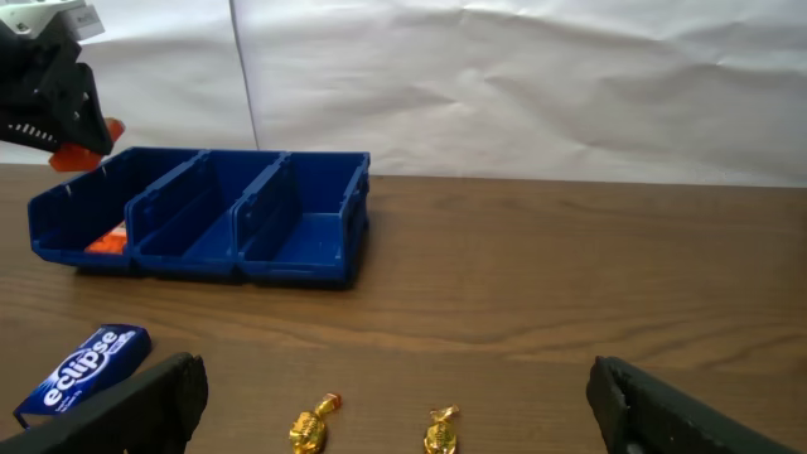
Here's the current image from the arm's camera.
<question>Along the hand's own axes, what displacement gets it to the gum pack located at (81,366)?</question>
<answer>21.7 cm to the left, then 13.6 cm down, then 12.2 cm forward.</answer>
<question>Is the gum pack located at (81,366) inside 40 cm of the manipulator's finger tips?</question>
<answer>Yes.</answer>
